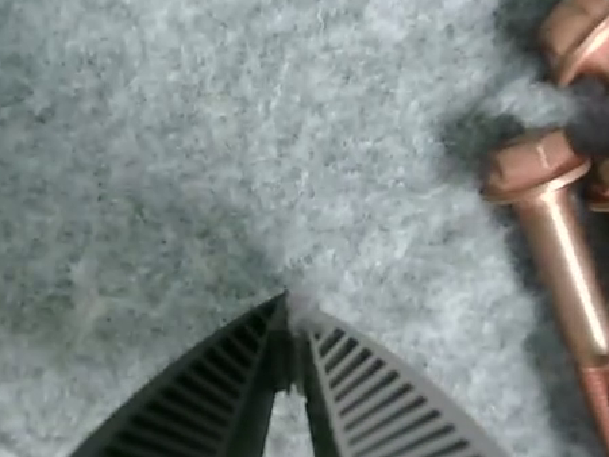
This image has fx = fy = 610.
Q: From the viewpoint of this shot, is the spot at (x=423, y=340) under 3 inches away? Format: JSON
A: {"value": false}
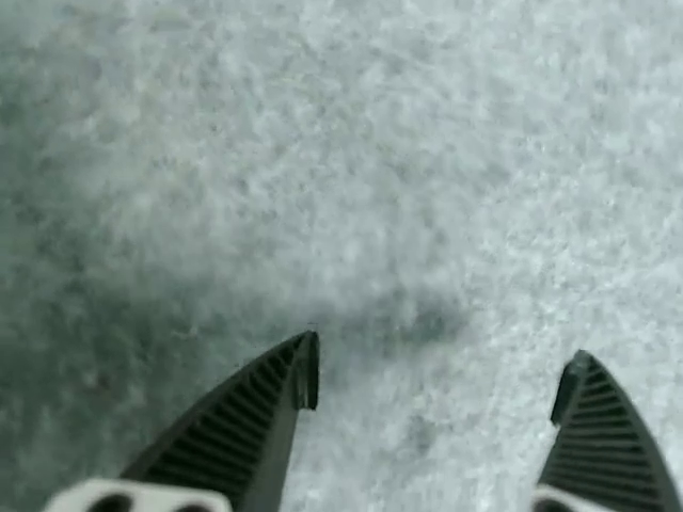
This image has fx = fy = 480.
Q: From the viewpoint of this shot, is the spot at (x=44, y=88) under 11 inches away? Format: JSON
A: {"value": true}
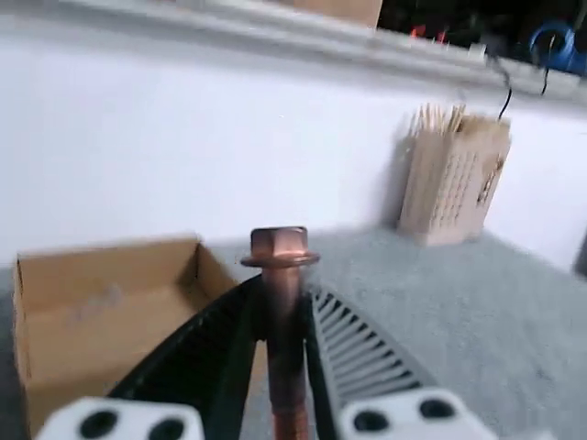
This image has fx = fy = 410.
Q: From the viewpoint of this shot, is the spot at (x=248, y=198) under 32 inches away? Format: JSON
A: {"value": true}
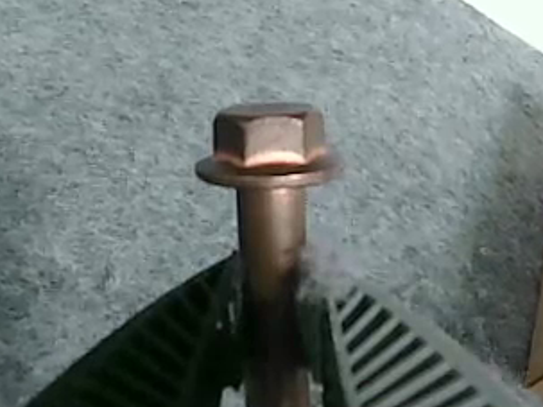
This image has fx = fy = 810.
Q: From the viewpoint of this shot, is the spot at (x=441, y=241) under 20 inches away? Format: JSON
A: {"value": true}
